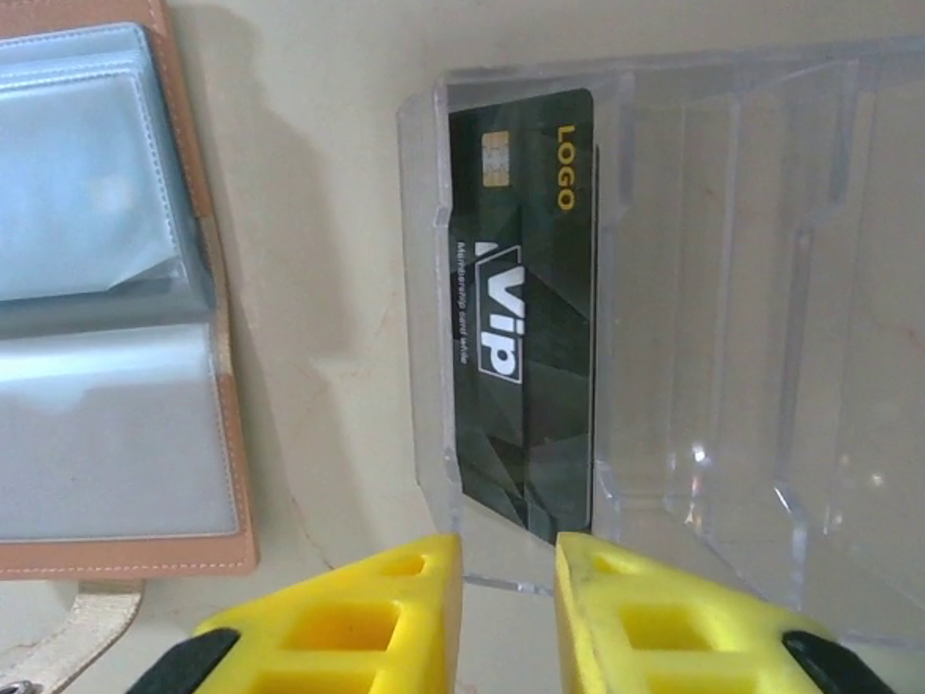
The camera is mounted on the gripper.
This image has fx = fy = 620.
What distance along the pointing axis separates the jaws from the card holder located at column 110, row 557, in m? 0.064
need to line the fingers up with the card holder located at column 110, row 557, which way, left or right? left
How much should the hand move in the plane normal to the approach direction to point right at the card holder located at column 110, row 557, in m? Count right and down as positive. -0.118, 0.067
